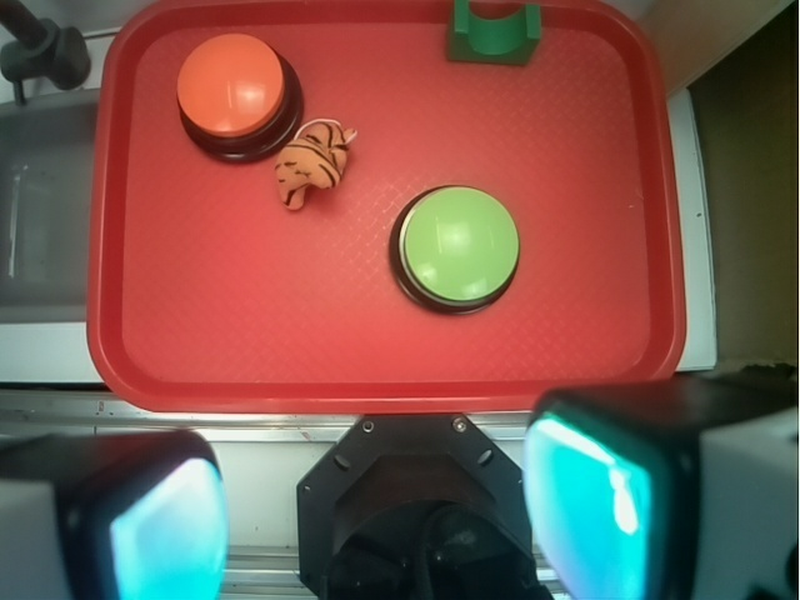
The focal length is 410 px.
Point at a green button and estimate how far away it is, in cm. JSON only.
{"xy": [458, 244], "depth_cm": 25.0}
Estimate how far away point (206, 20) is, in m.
0.286
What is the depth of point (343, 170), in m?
0.286
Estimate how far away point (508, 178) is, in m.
0.286
